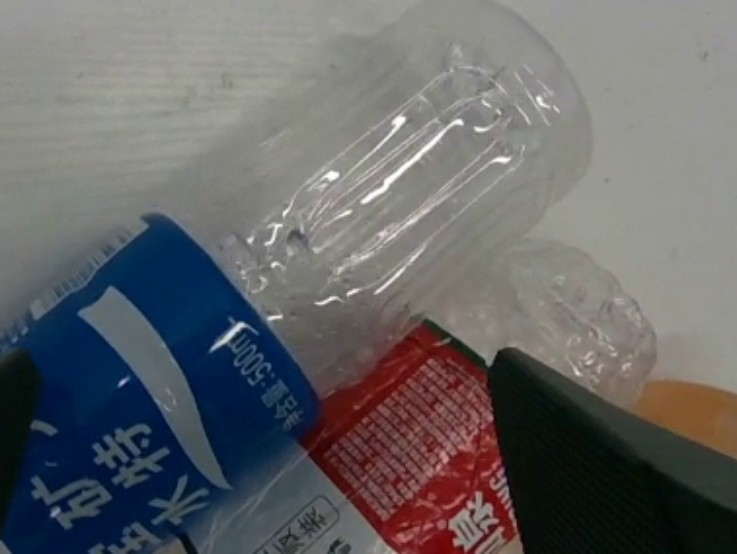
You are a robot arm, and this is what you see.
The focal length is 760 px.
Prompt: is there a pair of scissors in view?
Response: no, there aren't any scissors in view.

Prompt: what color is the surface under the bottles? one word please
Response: white

Prompt: Estimate how far the spot at (459, 61) lies from the spot at (488, 49) in the physical scene. I need it in cm. Just the number.
Response: 1.1

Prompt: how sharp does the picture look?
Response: it's a bit soft and grainy, though the bigger printed characters can still be made out.

